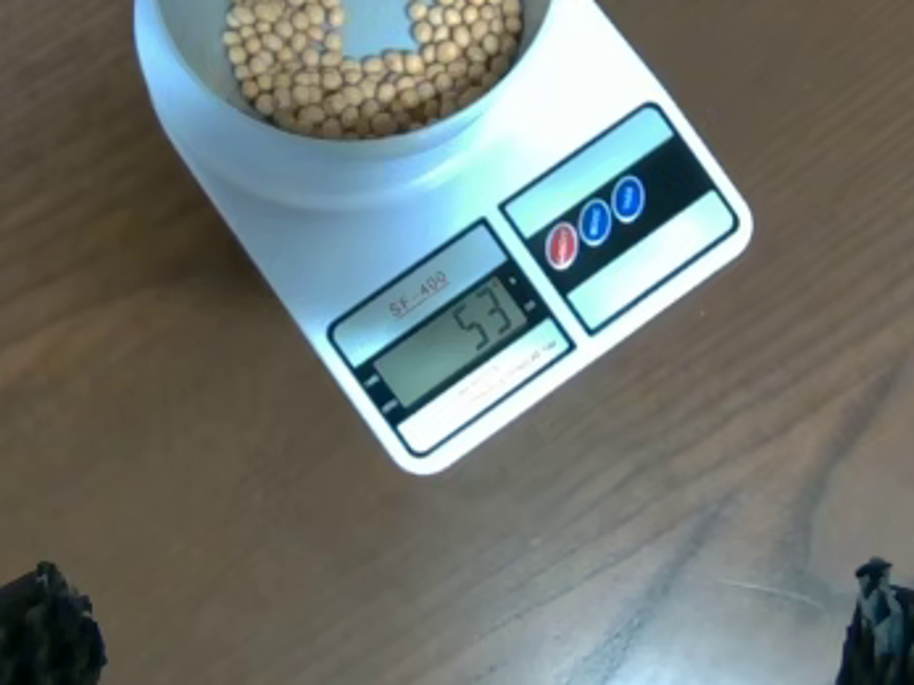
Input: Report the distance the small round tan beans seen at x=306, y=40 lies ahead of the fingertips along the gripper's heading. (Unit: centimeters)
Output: 22.2 centimeters
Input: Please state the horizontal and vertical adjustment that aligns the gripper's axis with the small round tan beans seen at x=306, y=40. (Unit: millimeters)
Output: left: 55 millimeters; up: 34 millimeters
